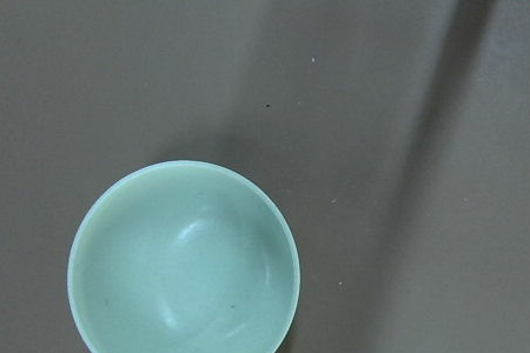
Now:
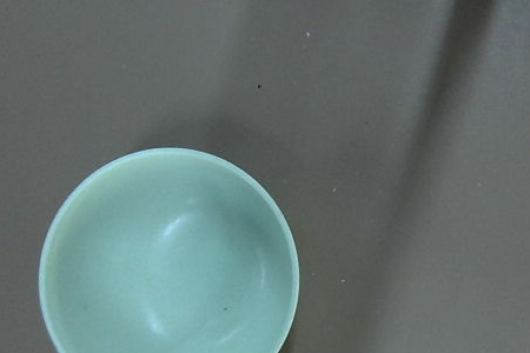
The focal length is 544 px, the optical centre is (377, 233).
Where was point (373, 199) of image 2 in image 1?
[369, 210]
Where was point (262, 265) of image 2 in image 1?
[266, 267]
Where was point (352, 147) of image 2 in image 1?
[351, 163]
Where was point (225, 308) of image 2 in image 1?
[232, 306]
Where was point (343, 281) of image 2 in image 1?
[339, 284]
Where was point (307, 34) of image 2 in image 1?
[313, 60]
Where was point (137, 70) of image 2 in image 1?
[158, 88]
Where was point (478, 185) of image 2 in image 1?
[464, 199]
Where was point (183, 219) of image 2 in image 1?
[196, 224]
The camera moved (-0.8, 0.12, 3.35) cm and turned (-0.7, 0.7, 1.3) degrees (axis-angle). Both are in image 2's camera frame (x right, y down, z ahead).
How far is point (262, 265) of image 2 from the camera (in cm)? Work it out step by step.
Match in image 1: (266, 267)
Lens distortion: small
Corrected for the turn = (266, 267) rotated by (0.7, -0.7, -1.3) degrees = (260, 263)
Disparity in x = 260 - 262 = -2 px, too small to triangulate
Estimated depth ≈ 33.1 cm
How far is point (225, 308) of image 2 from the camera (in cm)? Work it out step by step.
Match in image 1: (232, 306)
Lens distortion: small
Corrected for the turn = (232, 306) rotated by (0.7, -0.7, -1.3) degrees = (227, 303)
Disparity in y = 303 - 308 = -5 px, too small to triangulate
Estimated depth ≈ 33.3 cm
